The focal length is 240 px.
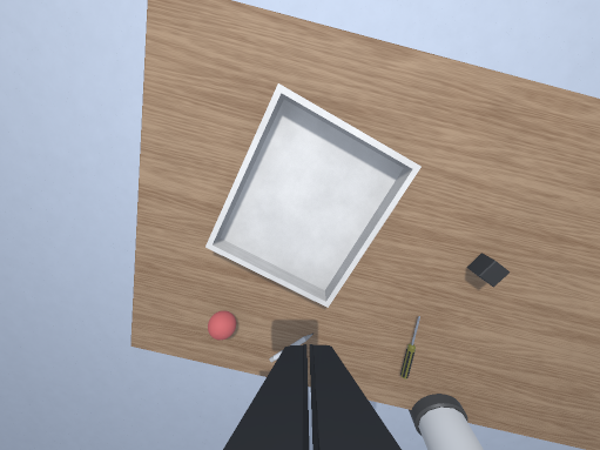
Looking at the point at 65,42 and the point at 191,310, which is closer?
the point at 191,310

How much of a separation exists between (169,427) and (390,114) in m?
1.843

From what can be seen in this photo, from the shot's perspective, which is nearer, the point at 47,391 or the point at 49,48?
the point at 49,48

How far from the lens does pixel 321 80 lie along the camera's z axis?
0.973 feet

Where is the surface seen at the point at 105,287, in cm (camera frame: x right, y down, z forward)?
(-90.3, 28.8, 110.6)

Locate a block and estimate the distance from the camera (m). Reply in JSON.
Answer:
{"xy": [489, 269], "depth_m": 0.323}

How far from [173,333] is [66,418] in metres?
1.718

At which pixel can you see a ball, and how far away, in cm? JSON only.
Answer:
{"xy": [222, 324], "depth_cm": 35.7}

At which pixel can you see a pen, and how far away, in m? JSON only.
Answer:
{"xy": [297, 342], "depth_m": 0.397}

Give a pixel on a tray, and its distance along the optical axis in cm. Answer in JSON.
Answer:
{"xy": [309, 197], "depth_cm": 33.4}

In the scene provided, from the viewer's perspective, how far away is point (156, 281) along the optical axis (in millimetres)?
384

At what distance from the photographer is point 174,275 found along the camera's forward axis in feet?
1.246

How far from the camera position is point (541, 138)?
303 millimetres

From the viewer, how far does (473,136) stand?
306 mm

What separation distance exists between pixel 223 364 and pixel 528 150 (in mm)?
563

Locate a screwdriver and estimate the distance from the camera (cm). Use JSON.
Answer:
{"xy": [409, 355], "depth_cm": 38.8}

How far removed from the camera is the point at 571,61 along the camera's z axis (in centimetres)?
79.2

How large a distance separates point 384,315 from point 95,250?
4.063 feet

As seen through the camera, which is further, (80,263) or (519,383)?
(80,263)

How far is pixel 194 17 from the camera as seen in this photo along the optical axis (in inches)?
11.19

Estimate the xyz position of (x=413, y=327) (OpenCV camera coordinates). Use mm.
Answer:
(184, 166, 387)

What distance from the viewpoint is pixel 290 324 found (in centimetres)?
39.6
